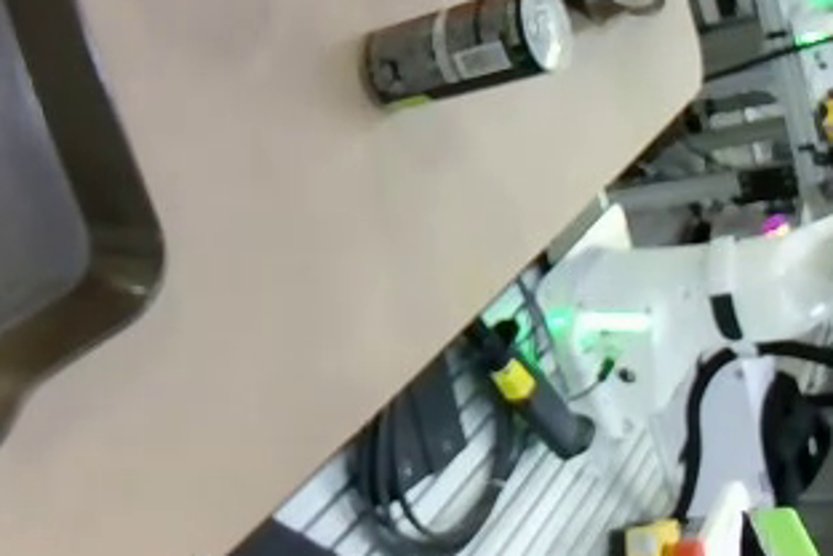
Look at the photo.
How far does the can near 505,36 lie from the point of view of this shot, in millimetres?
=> 502 millimetres
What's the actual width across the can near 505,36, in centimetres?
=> 4.7 centimetres
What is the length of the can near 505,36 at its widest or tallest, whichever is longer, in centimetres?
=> 12.1 centimetres
